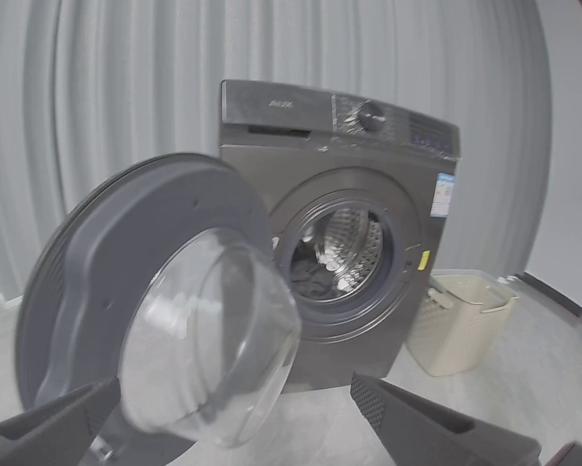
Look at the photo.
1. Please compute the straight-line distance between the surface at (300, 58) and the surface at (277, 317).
roughly 98cm
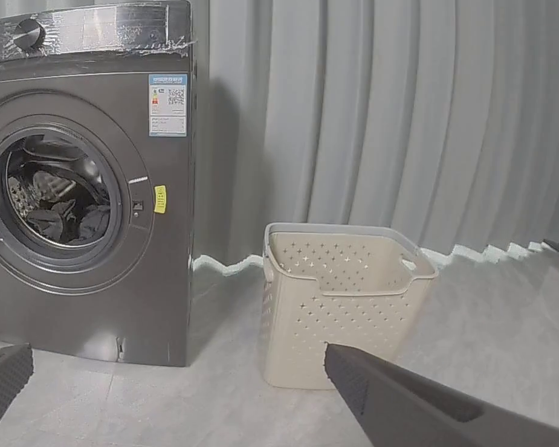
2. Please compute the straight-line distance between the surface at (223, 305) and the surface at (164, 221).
roughly 55cm
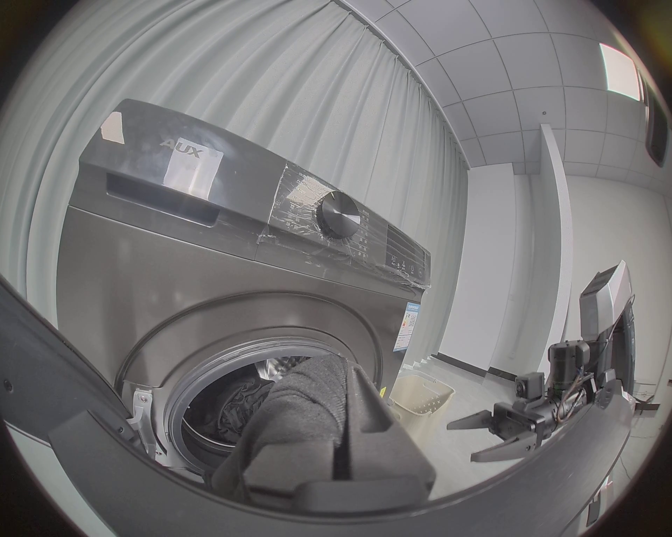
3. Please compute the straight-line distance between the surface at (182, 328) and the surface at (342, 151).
roughly 98cm
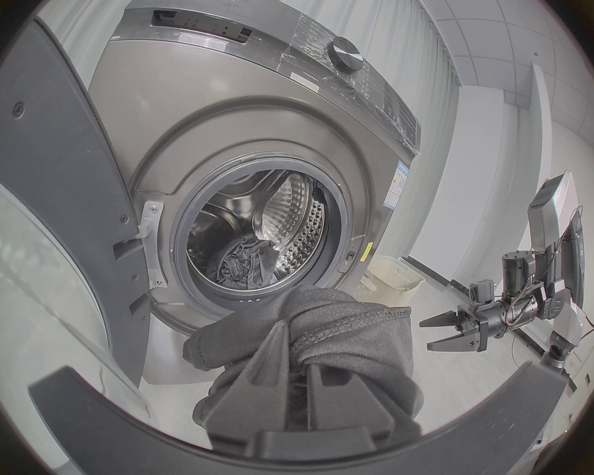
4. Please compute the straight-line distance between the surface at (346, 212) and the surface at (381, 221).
roughly 13cm
